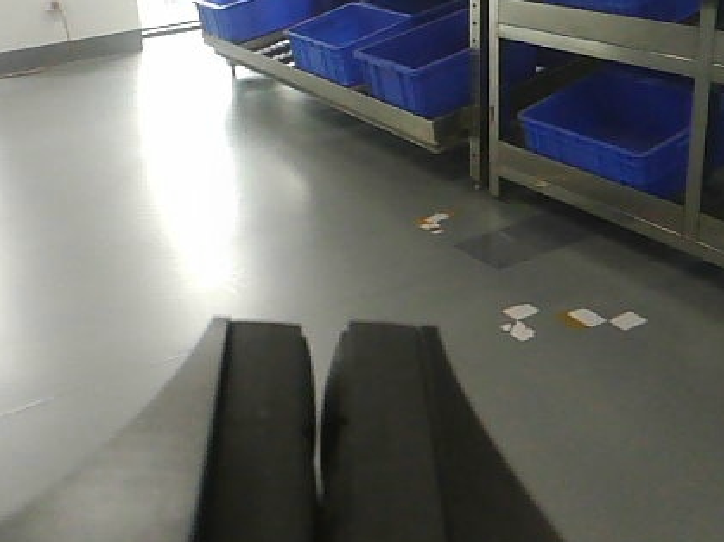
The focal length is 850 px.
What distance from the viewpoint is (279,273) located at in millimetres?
2080

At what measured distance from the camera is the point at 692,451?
148.7 centimetres

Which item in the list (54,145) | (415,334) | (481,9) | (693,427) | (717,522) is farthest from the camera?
(54,145)

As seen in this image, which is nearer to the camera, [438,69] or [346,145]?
[438,69]

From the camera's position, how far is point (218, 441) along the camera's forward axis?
9.2cm

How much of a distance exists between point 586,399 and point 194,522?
1606 millimetres

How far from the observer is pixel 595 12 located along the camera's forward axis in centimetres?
191.2

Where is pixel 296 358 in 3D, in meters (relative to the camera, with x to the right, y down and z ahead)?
(-0.009, 0.011, 0.111)

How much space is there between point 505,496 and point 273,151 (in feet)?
9.13

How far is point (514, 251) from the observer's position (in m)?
2.12

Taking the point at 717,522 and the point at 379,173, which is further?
the point at 379,173

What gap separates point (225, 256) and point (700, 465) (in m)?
1.20

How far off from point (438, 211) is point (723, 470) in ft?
3.53

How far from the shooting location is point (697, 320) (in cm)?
182.7

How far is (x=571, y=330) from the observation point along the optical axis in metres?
1.81

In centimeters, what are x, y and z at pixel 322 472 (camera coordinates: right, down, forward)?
(-0.4, 2.1, 9.1)

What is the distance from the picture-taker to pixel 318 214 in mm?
2360

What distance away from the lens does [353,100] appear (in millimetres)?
2635

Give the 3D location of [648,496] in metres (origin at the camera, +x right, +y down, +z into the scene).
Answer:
(0.438, 0.344, 1.403)

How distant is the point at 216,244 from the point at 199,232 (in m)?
0.10

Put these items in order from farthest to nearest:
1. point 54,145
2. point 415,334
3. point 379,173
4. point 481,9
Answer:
1. point 54,145
2. point 379,173
3. point 481,9
4. point 415,334

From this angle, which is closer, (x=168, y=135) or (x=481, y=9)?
(x=481, y=9)

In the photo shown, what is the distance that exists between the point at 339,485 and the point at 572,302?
1876 millimetres
